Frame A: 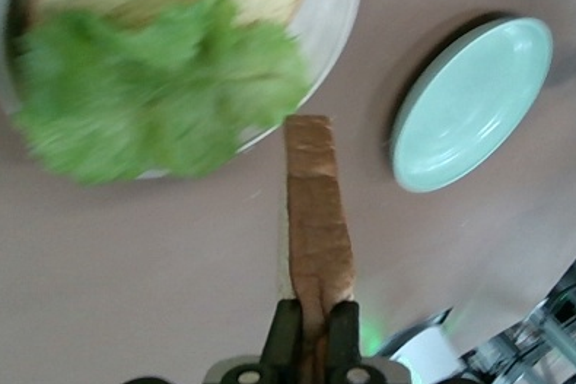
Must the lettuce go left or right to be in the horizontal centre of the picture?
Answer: Right.
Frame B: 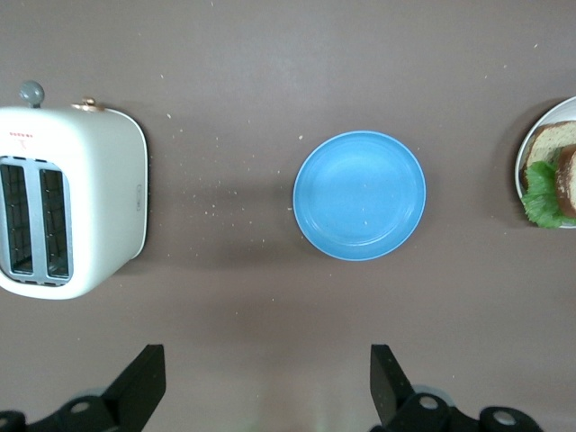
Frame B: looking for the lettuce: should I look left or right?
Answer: Right.
